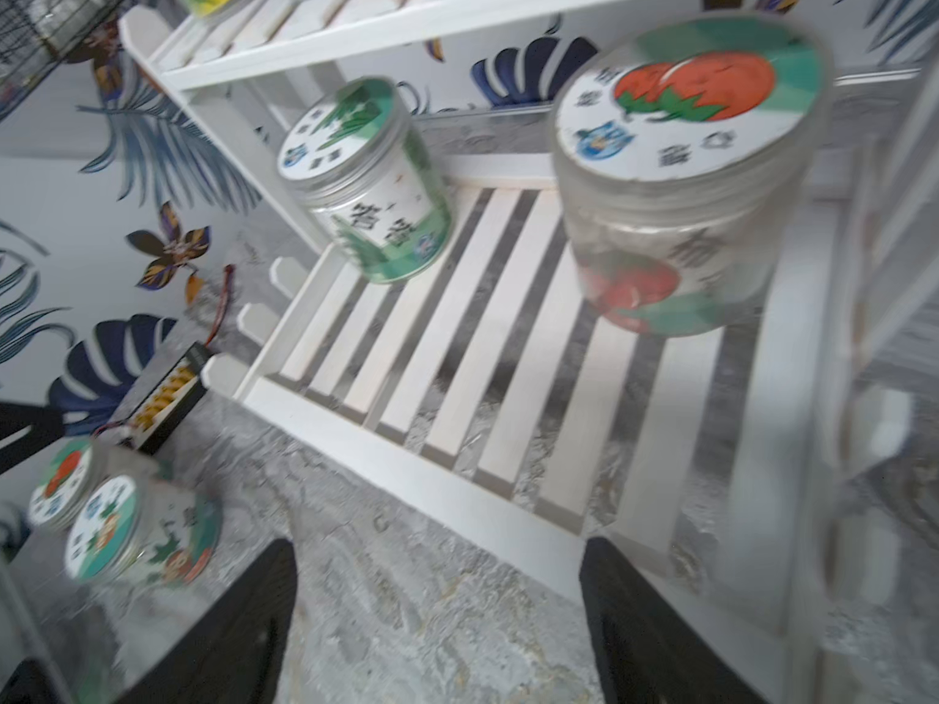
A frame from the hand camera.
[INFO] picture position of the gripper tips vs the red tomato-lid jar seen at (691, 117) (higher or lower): Lower.
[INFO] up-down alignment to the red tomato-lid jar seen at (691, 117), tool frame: Up by 8.6 centimetres.
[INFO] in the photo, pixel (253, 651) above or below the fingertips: Below.
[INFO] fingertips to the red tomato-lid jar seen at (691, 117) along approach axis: 8.2 centimetres.
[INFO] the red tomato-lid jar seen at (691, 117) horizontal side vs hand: Right.
